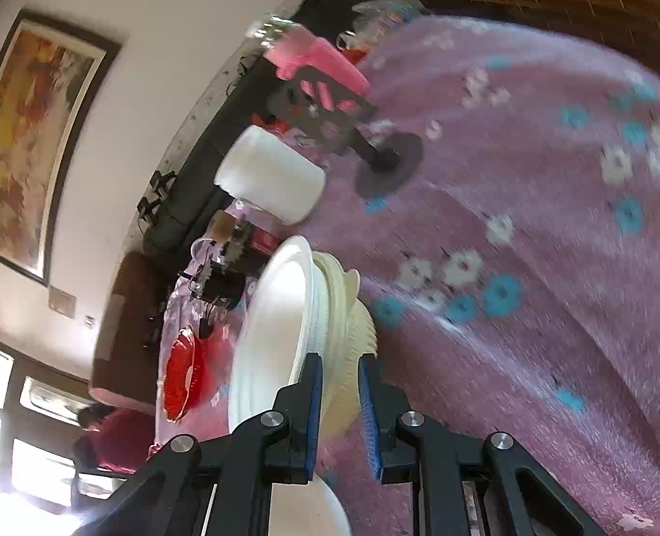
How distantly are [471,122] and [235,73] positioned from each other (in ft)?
4.783

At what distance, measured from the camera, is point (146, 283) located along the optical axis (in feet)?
5.090

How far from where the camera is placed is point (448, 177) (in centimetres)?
21.0

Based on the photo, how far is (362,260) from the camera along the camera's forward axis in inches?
9.58

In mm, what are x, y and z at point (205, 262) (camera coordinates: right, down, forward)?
(-171, -9, 378)

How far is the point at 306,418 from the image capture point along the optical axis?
0.256ft

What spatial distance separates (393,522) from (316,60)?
18.49 inches

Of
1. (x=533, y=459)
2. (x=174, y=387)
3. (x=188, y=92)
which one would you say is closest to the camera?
(x=533, y=459)

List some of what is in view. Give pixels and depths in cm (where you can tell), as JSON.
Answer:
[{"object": "black stand", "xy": [388, 161], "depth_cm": 27.1}, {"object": "white jar", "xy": [268, 175], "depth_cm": 29.1}, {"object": "pink-lidded jar", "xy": [321, 65]}]

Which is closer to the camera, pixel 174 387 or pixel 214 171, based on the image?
pixel 174 387

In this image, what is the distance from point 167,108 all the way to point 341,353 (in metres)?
1.645

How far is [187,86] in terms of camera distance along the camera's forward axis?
46.22 inches

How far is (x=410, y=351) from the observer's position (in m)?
0.177

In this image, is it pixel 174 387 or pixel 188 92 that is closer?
pixel 174 387

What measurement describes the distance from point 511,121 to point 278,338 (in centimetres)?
24.7

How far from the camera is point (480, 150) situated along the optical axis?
0.193 m

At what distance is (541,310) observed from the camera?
5.03 inches

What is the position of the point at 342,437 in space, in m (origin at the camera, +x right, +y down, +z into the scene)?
(0.009, 0.122, 0.187)
